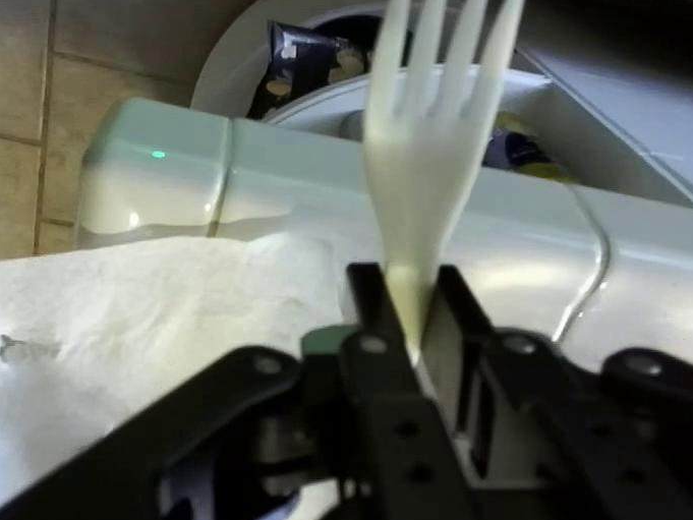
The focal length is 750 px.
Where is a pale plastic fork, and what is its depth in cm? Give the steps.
Location: (427, 152)
Edge pixels: (362, 146), (477, 174)
Span in the image = √((477 − 362)² + (174 − 146)²) = 118 px
True span ≈ 2.6 cm
Distance from the camera = focal length × true span ÷ span in the image = 750 × 2.6 ÷ 118 = 16.5 cm
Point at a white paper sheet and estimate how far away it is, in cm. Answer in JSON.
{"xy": [98, 315], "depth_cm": 30.2}
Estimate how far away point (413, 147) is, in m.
0.167
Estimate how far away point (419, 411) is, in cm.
10.2
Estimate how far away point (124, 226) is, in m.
0.286
